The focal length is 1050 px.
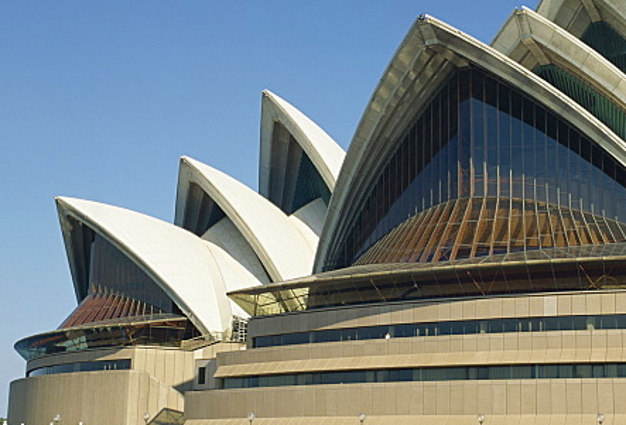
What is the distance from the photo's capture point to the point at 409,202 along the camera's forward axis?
198 ft

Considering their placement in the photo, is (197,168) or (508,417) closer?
(508,417)

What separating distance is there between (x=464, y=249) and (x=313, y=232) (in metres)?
26.4

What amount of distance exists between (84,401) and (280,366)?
64.5ft

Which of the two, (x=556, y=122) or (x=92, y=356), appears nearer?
(x=556, y=122)

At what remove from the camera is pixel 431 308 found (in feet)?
158

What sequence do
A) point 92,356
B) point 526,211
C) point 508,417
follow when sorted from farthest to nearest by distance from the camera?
point 92,356 → point 526,211 → point 508,417

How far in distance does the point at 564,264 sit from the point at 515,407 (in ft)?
23.4

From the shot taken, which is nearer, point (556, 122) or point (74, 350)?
point (556, 122)

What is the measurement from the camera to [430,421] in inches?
1794

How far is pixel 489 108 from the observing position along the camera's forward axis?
58237 millimetres

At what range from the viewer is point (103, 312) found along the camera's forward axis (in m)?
72.4

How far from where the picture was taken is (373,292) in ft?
175

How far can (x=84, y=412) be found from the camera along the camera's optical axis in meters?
66.2

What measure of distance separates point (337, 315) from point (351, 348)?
251 centimetres

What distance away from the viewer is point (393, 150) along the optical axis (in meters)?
63.2

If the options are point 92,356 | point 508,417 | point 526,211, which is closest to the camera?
point 508,417

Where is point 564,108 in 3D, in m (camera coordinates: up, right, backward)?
(5.41, 13.04, -53.85)

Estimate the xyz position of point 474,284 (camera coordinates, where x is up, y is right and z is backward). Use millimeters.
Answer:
(-3454, 7732, -49670)

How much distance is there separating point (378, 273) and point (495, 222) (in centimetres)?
735

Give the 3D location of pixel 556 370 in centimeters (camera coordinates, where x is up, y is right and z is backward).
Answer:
(-680, 1045, -4418)

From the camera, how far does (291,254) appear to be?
7263 cm

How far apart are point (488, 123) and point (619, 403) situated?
20.5 meters
